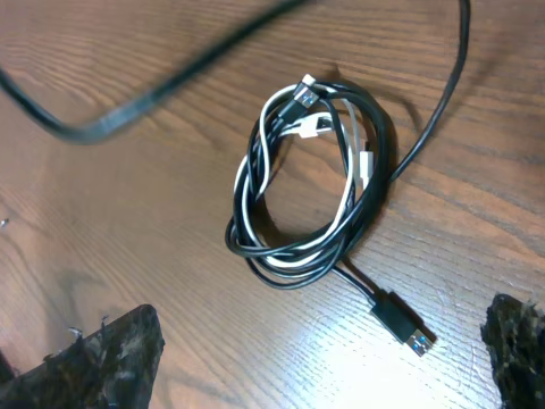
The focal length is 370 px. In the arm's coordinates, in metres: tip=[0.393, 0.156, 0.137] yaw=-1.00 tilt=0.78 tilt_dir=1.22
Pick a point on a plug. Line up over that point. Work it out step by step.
Plug: at (404, 324)
Spot straight below the gripper: (439, 298)
Error right in the picture ≈ -0.020 m
Error up in the picture ≈ -0.017 m
Picture right, in the arm's axes = (cos(yaw), sin(yaw)) = (cos(-1.00), sin(-1.00)) = (0.540, -0.841)
Picture up, in the arm's axes = (-sin(yaw), cos(yaw)) = (0.841, 0.540)
Move = error right × picture right + error up × picture up = -0.020 × (0.540, -0.841) + (-0.017) × (0.841, 0.540) = (-0.025, 0.008) m
Goal = tip + move = (0.393, 0.156) + (-0.025, 0.008) = (0.368, 0.164) m
Length of the move = √((-0.025)² + 0.008²) = 0.026 m
Already lined up (within 0.02 m)? 0.026 ≥ 0.02, so no
